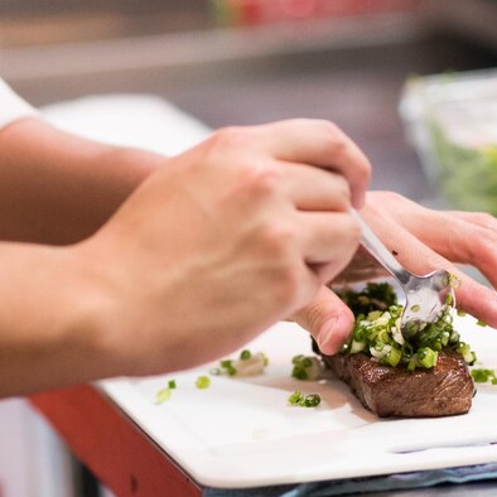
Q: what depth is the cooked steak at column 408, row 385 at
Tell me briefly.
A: 114.9 cm from the camera.
